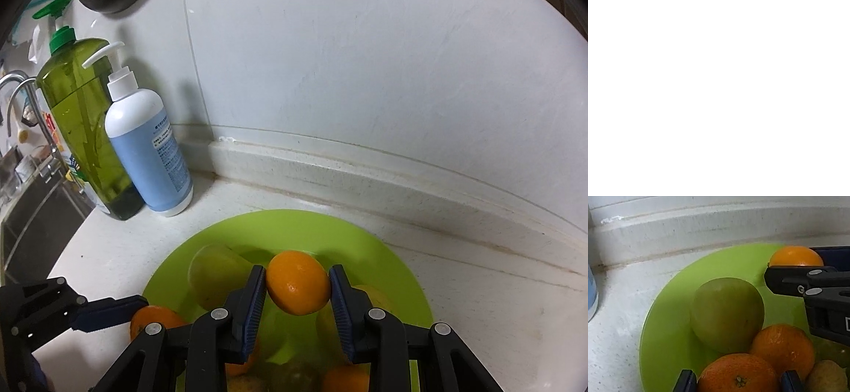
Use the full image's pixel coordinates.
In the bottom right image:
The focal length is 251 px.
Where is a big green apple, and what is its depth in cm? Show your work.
Location: (727, 315)
Opposite edges: (690, 316), (764, 316)
Apparent size = 764 − 690 = 74 px
True size ≈ 4.7 cm
Depth = focal length × true size ÷ apparent size = 251 × 4.7 ÷ 74 = 15.9 cm
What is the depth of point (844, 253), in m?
0.156
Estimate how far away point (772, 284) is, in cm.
16.0
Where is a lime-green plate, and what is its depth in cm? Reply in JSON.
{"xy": [668, 317], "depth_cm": 17.7}
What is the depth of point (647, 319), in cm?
17.1
